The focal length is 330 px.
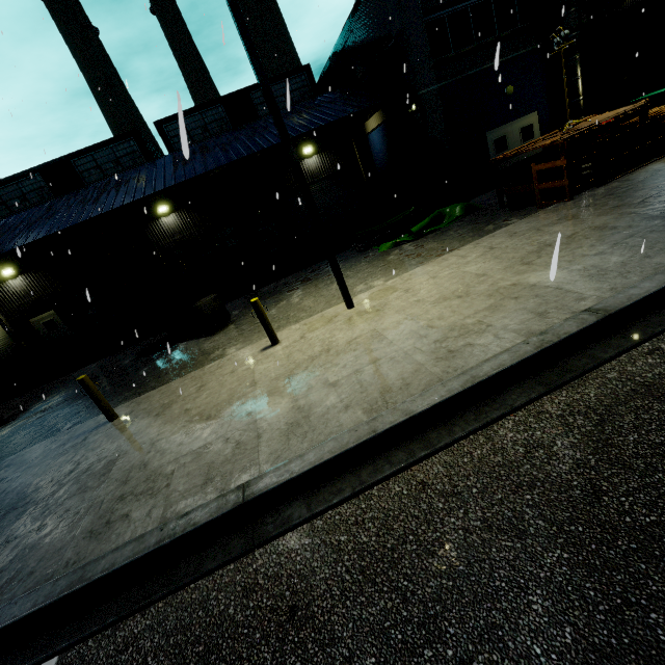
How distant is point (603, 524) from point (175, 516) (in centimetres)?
425

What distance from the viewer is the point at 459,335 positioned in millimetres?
5199

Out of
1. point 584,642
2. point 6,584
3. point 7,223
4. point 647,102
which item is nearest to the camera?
point 584,642

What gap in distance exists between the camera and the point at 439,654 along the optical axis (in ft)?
7.27

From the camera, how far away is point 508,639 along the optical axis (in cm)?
215

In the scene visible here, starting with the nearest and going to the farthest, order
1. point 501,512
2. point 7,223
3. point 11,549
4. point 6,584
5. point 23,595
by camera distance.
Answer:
point 501,512 < point 23,595 < point 6,584 < point 11,549 < point 7,223

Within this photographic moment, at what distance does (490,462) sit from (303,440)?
7.24ft

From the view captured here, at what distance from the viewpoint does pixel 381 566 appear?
9.33ft

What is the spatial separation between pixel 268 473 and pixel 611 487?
10.9ft

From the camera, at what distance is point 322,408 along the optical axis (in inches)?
190

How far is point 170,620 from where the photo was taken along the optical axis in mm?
3125

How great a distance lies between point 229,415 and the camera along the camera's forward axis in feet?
18.8

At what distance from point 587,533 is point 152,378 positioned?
10341mm

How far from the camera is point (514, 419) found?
12.1ft

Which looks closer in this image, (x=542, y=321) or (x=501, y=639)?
(x=501, y=639)

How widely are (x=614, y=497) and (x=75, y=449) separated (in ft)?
28.9

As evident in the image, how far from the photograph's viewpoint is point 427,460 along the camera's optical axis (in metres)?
3.64

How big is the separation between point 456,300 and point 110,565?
6351mm

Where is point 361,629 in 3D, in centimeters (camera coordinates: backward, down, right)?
(-250, 223, 22)

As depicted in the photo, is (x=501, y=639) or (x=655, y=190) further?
(x=655, y=190)

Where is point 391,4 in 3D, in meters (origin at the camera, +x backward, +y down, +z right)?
(-13.66, -13.46, 2.41)

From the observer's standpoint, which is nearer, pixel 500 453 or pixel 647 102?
pixel 500 453

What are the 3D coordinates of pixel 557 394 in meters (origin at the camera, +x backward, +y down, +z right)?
(-3.78, 0.70, 2.56)
